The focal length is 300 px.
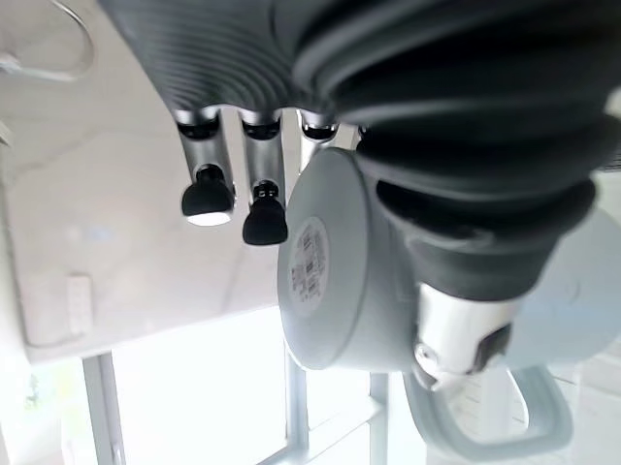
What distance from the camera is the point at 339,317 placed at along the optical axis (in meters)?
0.10

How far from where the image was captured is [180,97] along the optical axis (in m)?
0.08

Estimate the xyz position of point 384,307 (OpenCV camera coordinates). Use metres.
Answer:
(0.020, 0.017, 0.089)

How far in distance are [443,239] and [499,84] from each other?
2.9cm

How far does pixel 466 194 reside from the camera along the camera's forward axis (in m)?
0.06

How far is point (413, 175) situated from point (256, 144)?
72 millimetres

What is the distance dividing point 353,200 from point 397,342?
0.05 meters

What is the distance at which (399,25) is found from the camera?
46mm

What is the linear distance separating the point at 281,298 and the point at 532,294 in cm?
9.5

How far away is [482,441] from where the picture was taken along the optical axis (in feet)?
0.35

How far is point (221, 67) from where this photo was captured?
6.7cm

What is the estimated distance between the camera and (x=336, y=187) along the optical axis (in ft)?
0.34

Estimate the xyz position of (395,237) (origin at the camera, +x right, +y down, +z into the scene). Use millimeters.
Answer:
(22, -4, 86)

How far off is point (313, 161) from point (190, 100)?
0.05 m

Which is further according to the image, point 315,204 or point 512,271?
point 315,204

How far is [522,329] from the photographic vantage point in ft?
0.32

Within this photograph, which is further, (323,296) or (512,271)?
(323,296)

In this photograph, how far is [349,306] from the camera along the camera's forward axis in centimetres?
9.3

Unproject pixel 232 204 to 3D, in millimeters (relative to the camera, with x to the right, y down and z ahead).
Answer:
(-33, -18, 120)

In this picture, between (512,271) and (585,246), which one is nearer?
(512,271)

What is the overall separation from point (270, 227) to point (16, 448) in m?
1.09
